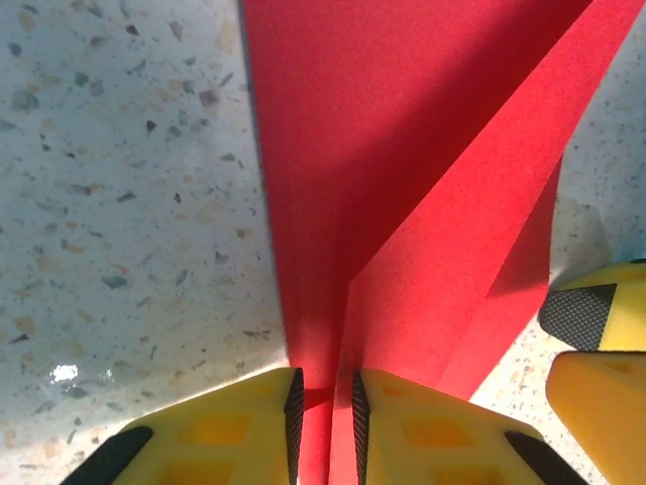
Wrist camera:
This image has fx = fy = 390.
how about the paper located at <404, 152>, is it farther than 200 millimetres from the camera No.
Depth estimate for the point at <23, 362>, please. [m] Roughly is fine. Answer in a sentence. Looking through the camera, the point at <23, 362> is about 0.08 metres away.
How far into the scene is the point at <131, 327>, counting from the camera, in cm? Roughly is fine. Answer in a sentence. The point at <131, 327> appears at a camera distance of 8 centimetres.
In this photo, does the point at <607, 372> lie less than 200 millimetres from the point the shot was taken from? Yes.
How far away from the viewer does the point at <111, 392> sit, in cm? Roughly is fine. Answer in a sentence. In camera coordinates, the point at <111, 392> has a depth of 9 centimetres.
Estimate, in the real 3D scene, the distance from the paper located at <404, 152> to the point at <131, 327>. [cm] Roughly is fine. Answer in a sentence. The vector from the paper located at <404, 152> to the point at <131, 327> has a length of 7 centimetres.
